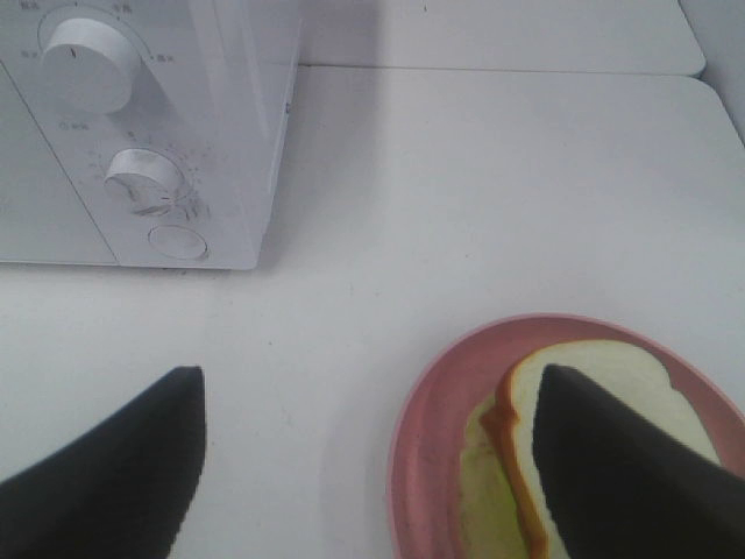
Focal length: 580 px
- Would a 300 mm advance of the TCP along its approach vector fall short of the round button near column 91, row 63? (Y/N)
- N
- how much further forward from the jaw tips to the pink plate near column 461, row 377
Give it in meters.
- about 0.201 m
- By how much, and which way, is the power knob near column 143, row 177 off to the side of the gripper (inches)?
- 4.4 in left
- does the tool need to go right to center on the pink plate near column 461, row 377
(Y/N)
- Y
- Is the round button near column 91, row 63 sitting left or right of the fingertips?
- left
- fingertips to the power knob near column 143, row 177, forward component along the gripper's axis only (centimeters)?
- about 19.5 cm
